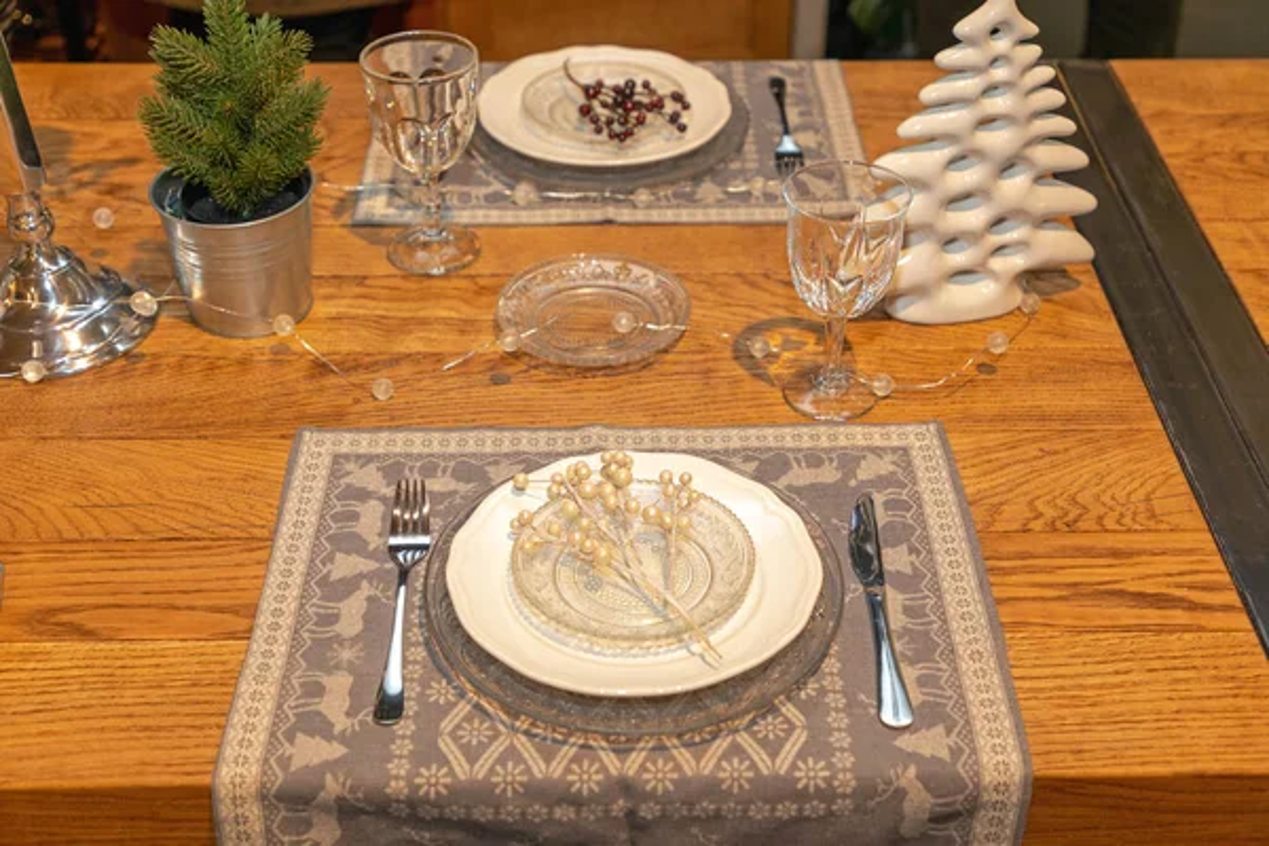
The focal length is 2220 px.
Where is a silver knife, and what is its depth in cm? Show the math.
Pixel: (878, 612)
Opposite edges: (859, 498), (897, 726)
Span in pixels = sqrt((897 - 859)^2 + (726 - 498)^2) = 231 px
Physical span: about 14.9 cm
Depth = focal length * physical span / span in pixels = 2220 * 14.9 / 231 = 143.2 cm
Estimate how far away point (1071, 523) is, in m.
1.487
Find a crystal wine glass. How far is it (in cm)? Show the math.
Pixel: (840, 269)
Opposite edges: (825, 419), (851, 161)
Span in pixels = sqrt((851 - 825)^2 + (419 - 161)^2) = 259 px
Physical span: about 18.5 cm
Depth = focal length * physical span / span in pixels = 2220 * 18.5 / 259 = 158.6 cm
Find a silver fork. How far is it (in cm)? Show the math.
Pixel: (405, 559)
Opposite edges: (388, 724), (415, 481)
Span in pixels = sqrt((415 - 388)^2 + (724 - 481)^2) = 244 px
Physical span: about 16.1 cm
Depth = focal length * physical span / span in pixels = 2220 * 16.1 / 244 = 146.5 cm
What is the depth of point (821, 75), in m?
2.040
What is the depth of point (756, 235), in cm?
179.6
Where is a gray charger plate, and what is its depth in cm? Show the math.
Pixel: (618, 709)
Opposite edges: (436, 663), (817, 667)
Span in pixels = sqrt((817 - 436)^2 + (667 - 663)^2) = 381 px
Physical span: about 23.2 cm
Depth = focal length * physical span / span in pixels = 2220 * 23.2 / 381 = 135.2 cm
